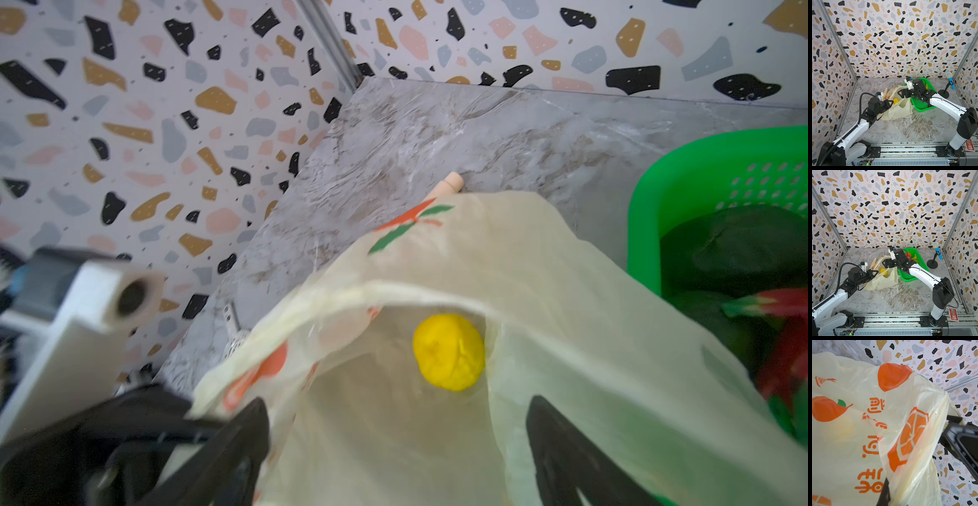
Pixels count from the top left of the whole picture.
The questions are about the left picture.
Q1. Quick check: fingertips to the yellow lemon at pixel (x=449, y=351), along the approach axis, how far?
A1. 0.124 metres

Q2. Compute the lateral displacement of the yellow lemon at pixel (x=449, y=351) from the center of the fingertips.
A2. Right 0.048 metres

